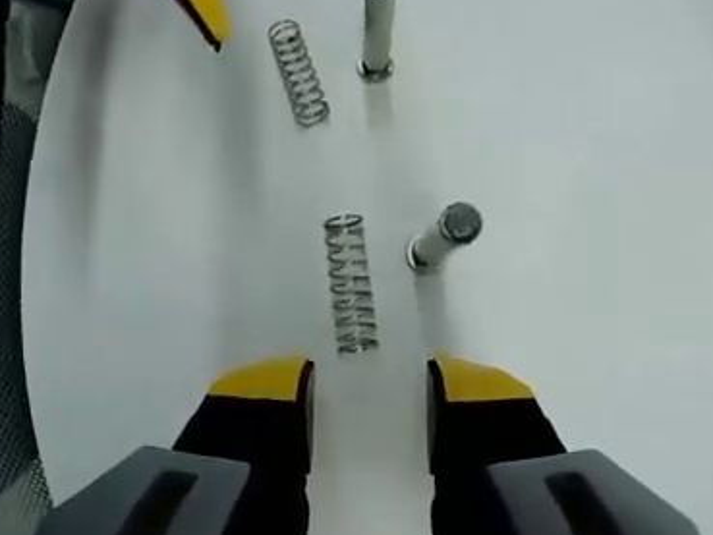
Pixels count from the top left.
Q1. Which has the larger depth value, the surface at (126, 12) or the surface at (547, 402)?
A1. The surface at (126, 12)

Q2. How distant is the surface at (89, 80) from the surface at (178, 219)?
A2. Around 10.6 centimeters

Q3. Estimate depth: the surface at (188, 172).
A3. Around 16.5 centimeters

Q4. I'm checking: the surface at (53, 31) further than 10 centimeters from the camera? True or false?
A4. True

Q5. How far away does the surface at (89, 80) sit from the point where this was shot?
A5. Around 17.3 centimeters

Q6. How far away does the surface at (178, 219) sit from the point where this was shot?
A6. Around 16.3 centimeters

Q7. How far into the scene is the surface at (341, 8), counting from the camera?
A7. Around 17.7 centimeters

